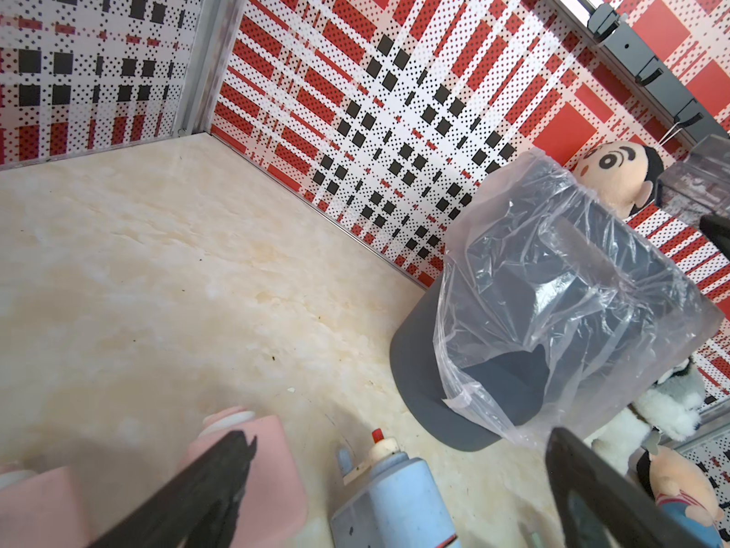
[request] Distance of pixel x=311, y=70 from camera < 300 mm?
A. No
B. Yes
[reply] A
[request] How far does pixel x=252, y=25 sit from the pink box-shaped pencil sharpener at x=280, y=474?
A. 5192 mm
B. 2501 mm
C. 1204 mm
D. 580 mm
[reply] D
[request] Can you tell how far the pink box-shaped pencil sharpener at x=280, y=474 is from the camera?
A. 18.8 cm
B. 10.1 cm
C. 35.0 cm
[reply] A
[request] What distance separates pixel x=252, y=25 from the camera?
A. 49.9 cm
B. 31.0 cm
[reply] A
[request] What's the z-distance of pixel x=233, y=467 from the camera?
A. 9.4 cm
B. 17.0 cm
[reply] A
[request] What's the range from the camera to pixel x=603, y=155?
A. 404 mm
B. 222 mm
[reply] A
